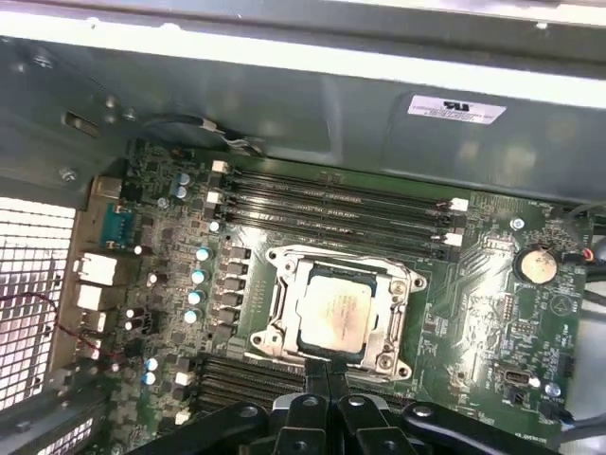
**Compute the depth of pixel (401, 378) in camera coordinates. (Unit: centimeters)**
23.0 centimeters.

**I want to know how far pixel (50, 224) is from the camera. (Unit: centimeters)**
20.7 centimeters.

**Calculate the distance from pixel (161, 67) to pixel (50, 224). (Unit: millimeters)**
123 millimeters.

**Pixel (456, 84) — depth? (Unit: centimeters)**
9.3 centimeters.

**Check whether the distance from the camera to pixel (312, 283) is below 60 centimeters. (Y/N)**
Y.

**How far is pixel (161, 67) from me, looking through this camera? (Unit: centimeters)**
14.3 centimeters.

